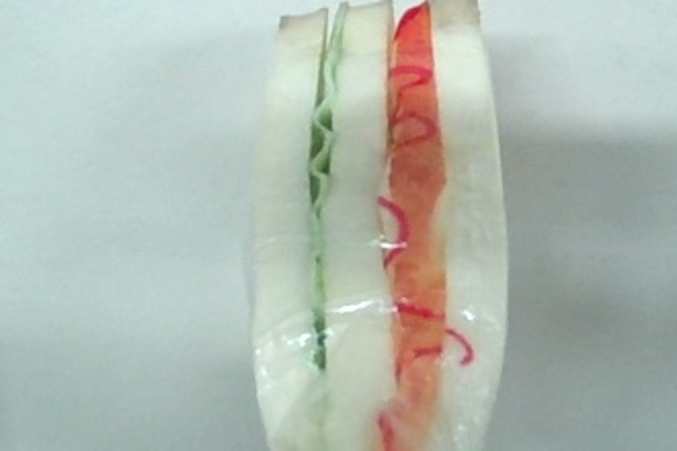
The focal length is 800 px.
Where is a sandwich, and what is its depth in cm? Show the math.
Location: (382, 292)
Endpoints: (253, 353), (503, 353)
Size in pixels = 503 - 253 = 250 px
True size: about 4.0 cm
Depth = focal length * true size / size in pixels = 800 * 4.0 / 250 = 12.8 cm
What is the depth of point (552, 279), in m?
0.269
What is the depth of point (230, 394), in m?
0.279
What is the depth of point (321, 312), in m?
0.127
